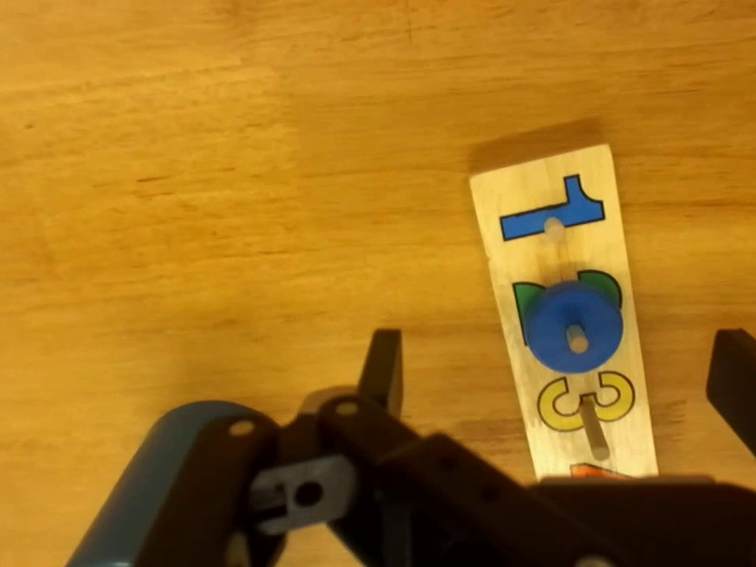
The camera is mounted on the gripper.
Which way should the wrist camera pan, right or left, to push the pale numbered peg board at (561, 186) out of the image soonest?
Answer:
Left
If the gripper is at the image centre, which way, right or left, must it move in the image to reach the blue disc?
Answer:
Right
